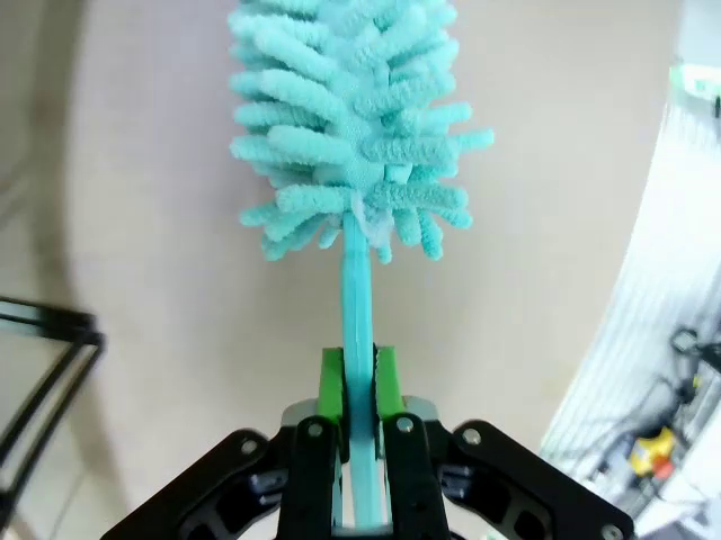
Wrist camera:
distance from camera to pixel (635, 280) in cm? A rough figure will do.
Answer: Its depth is about 47 cm.
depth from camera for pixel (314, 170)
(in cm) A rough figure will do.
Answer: About 12 cm.
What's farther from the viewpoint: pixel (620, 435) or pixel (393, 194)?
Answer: Pixel (620, 435) is further.
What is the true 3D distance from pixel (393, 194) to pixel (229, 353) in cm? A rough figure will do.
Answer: About 19 cm.
